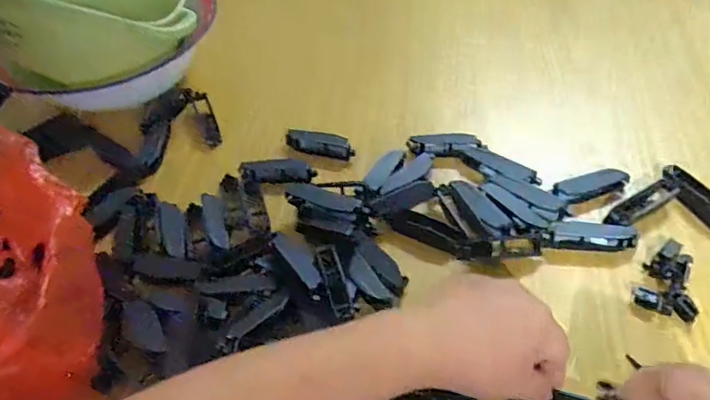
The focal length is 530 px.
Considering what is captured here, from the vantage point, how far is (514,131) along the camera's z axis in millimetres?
542

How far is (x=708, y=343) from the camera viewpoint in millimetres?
382

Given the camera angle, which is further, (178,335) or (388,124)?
(388,124)

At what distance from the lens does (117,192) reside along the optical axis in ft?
1.710

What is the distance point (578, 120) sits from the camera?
547 millimetres

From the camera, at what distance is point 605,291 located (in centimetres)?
41.9

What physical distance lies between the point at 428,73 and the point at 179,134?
0.296 m

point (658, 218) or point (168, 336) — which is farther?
point (658, 218)

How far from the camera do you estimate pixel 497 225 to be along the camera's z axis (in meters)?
0.452

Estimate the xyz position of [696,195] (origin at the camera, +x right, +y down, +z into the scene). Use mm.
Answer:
(295, -4, 461)

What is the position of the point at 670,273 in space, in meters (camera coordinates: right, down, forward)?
(0.248, 0.058, 0.420)

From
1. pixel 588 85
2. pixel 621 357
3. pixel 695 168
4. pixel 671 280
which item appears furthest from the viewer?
pixel 588 85

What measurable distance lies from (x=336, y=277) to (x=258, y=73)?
30.2cm

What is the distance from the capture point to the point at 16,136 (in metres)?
0.450

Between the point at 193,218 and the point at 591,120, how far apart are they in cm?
40.5

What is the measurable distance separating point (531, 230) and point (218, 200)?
0.922 ft

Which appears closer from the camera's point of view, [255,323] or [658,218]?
[255,323]

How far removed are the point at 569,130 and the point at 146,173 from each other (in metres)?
0.432

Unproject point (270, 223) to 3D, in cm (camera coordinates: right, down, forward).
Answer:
(-7.5, 2.1, 47.0)

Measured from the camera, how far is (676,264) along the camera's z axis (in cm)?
42.4

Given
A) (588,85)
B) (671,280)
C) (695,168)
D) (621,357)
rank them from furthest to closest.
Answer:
(588,85) > (695,168) > (671,280) > (621,357)

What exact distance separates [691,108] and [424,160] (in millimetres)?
291

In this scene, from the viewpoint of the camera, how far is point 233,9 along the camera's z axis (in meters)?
0.631
